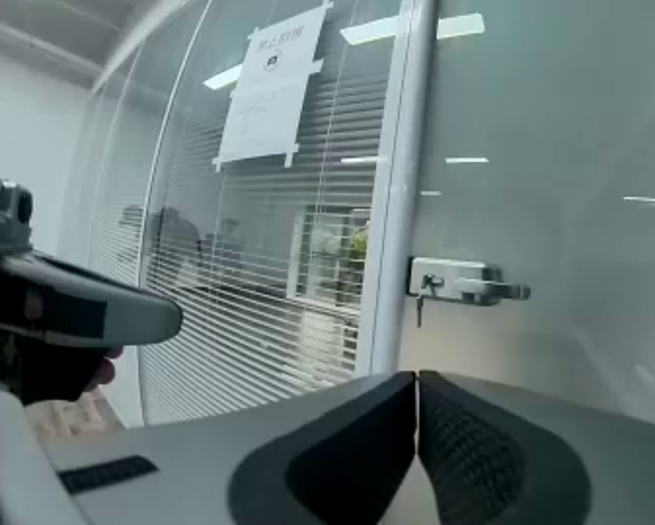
Compute the depth of point (178, 164) in camera coordinates. Give it in millimeters. A rough figure will do. Number only.
1052

What's the camera depth reading for point (390, 215) in millimeters? A rough figure will do. Number only.
513

Calculate the distance from point (392, 241) to point (166, 246). Give it in millimeters. A rough figure will do. Number only.
892

For point (283, 360) and point (392, 241), which is farther from the camera?
point (283, 360)

Report the depth value at point (166, 246). Give it in millimeters. A rough figure will do. Number only.
1062

distance from point (437, 79) to point (390, 215) in millimeters? A rough figure will do. Number only.
311

What's the distance to point (414, 16) from the camera position in millimeters? A rough figure will do. Number only.
490

